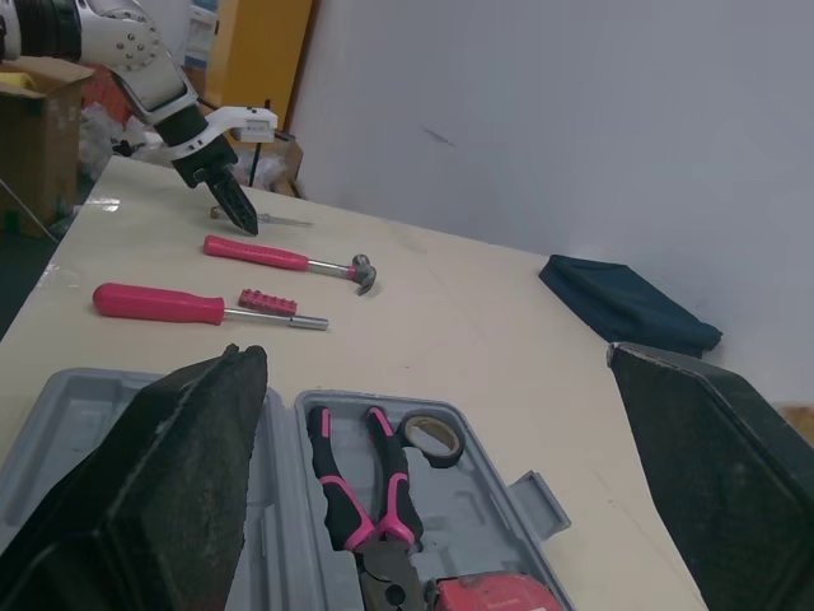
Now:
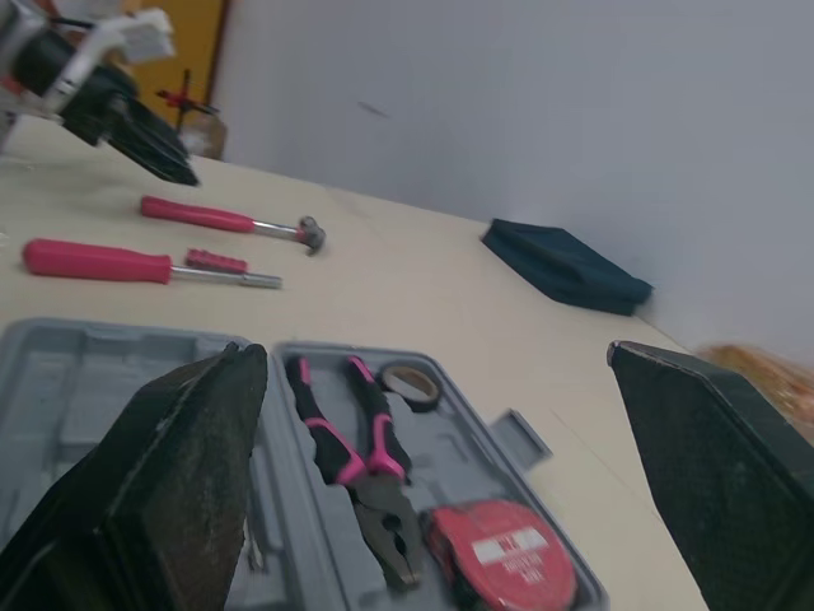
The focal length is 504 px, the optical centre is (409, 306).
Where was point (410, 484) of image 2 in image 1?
[420, 549]
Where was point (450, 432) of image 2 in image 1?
[469, 489]
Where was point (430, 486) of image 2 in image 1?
[441, 552]
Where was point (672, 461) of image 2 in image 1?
on the gripper
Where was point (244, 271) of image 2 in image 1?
[293, 313]
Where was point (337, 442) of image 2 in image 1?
[350, 503]
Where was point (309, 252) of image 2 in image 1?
[360, 291]
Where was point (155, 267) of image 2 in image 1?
[209, 310]
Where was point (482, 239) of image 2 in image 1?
[540, 277]
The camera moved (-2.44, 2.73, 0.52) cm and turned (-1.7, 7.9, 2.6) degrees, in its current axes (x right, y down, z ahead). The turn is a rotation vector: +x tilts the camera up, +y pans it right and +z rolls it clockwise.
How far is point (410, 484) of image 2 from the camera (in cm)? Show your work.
Same point in image 1: (420, 549)
Lens distortion: small
Corrected for the turn = (420, 549) rotated by (1.7, -7.9, -2.6) degrees = (361, 533)
Parallax in x = 361 - 410 = -49 px
Pixels from centre = 361 - 409 = -48 px
Depth = (focal length * move right - pixels from centre * move ahead) / parallax = (504 * (-2.44) - (-48) * 0.52) / (-49) = (-1229.76 - (-24.96)) / (-49) = -1204.8 / (-49) = 24.6 cm
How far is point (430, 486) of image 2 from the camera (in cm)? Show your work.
Same point in image 1: (441, 552)
Lens distortion: small
Corrected for the turn = (441, 552) rotated by (1.7, -7.9, -2.6) degrees = (382, 533)
Parallax in x = 382 - 430 = -48 px
Pixels from centre = 382 - 409 = -27 px
Depth = (focal length * move right - pixels from centre * move ahead) / parallax = (504 * (-2.44) - (-27) * 0.52) / (-48) = (-1229.76 - (-14.04)) / (-48) = -1215.72 / (-48) = 25.3 cm
